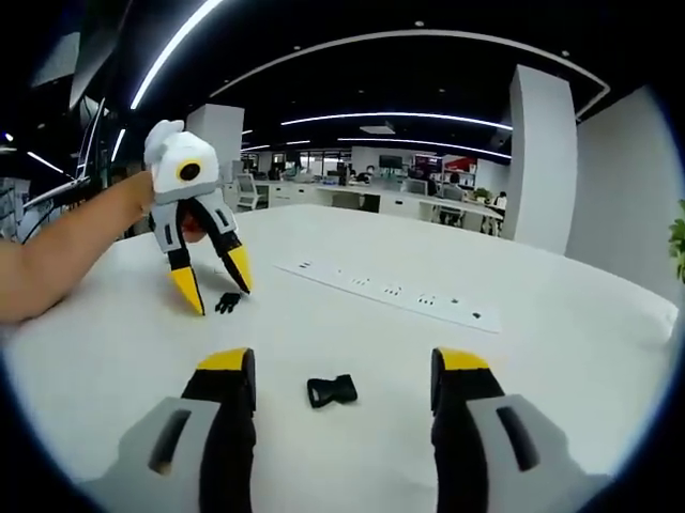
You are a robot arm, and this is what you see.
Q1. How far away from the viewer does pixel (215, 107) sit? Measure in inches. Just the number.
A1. 129.1

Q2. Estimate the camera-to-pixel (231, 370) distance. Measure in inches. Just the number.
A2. 3.2

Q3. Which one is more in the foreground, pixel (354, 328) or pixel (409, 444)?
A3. pixel (409, 444)

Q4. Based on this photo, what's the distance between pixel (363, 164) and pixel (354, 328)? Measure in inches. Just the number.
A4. 206.3

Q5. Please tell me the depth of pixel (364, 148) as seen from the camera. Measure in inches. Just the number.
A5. 191.3

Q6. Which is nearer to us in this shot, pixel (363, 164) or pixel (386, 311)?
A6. pixel (386, 311)

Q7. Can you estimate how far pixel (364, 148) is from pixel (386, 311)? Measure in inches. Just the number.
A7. 210.2

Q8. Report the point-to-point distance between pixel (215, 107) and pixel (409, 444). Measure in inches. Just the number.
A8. 201.8

